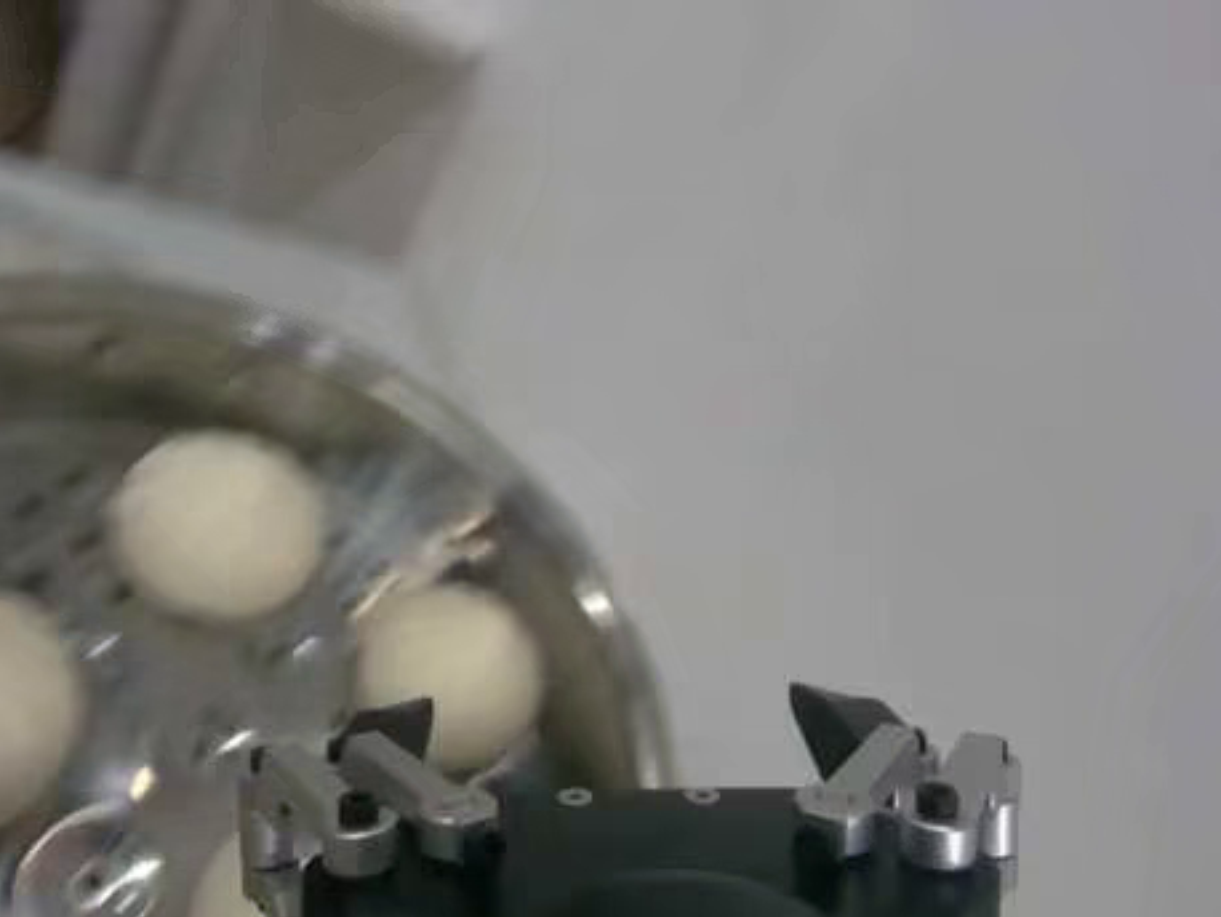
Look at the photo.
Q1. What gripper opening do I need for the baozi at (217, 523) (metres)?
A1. Roughly 0.075 m.

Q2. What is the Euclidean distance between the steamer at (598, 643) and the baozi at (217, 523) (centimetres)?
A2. Roughly 15.4 cm.

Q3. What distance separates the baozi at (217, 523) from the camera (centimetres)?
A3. Approximately 31.4 cm.

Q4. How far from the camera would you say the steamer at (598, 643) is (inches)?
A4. Close to 14.2 in.

